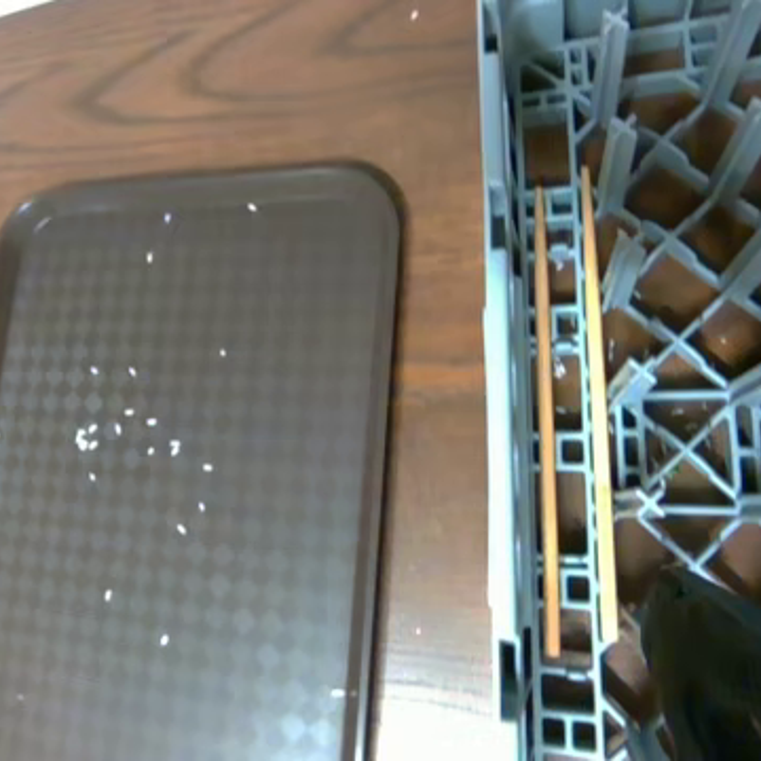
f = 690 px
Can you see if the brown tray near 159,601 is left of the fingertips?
yes
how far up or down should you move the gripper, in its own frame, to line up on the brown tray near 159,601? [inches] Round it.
9 down
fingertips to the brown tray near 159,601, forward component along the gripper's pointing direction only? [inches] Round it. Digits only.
10
